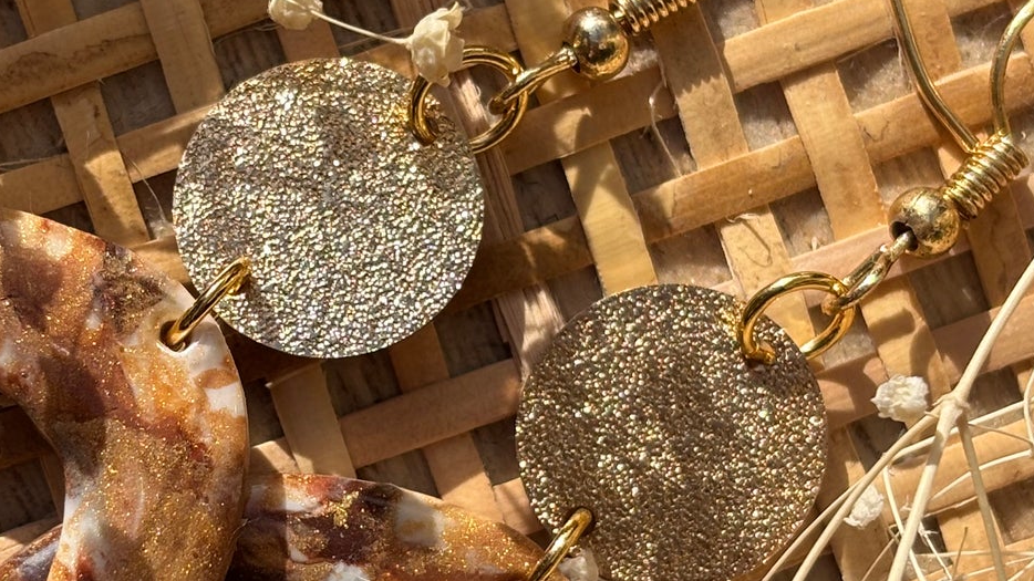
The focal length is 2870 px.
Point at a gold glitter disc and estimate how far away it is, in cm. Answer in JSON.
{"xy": [673, 437], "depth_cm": 13.6}
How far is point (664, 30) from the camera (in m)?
0.14
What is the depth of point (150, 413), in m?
0.13
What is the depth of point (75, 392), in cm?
13.2
